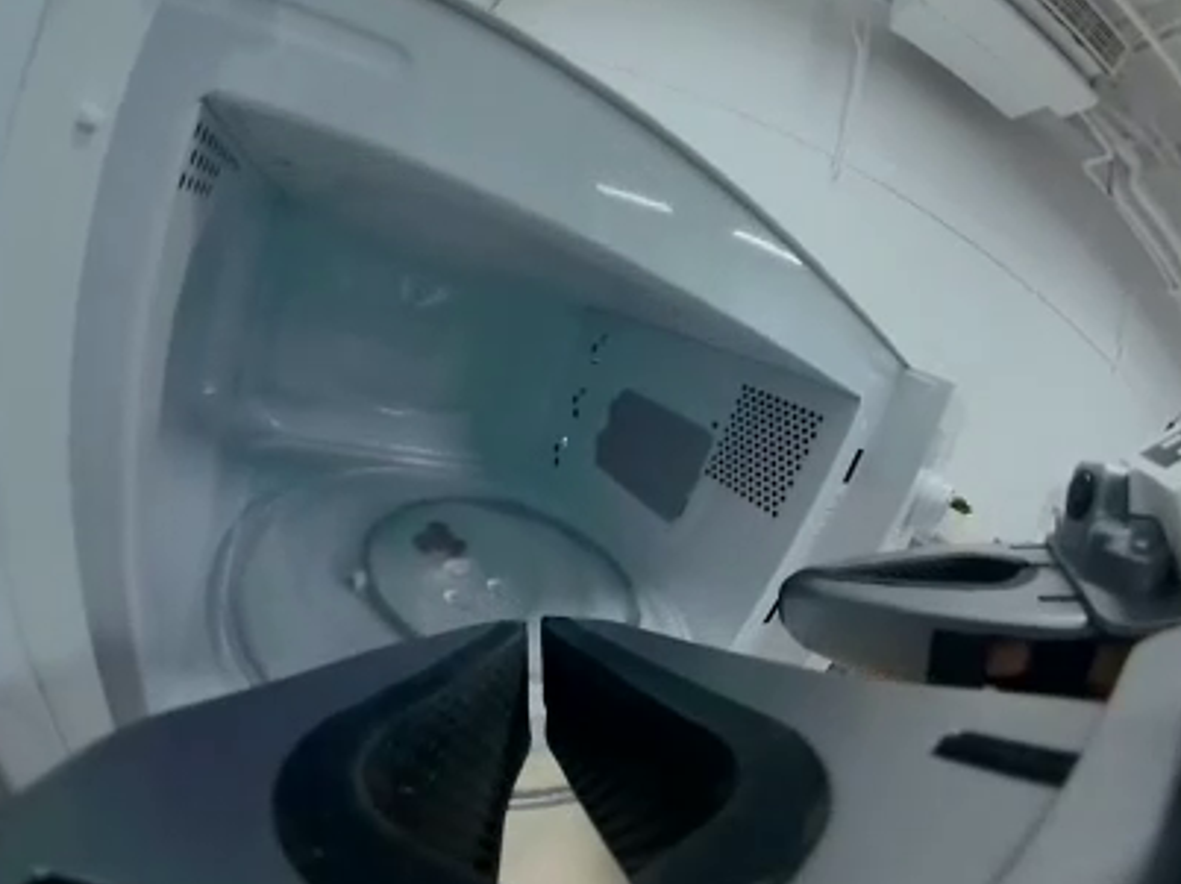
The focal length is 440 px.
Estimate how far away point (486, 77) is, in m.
0.076
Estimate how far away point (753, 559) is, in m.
0.235
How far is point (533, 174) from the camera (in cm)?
8.8
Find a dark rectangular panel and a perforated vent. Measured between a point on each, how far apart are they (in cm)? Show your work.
Dark rectangular panel: at (653, 453), depth ≈ 31.8 cm
Perforated vent: at (762, 427), depth ≈ 24.9 cm
Gap across the image ≈ 5.4 cm
Depth gap = 31.8 − 24.9 = 6.9 cm
Straight-line distance = √(gap across the image² + depth gap²) = √(5.4² + 6.9²) = 8.8 cm
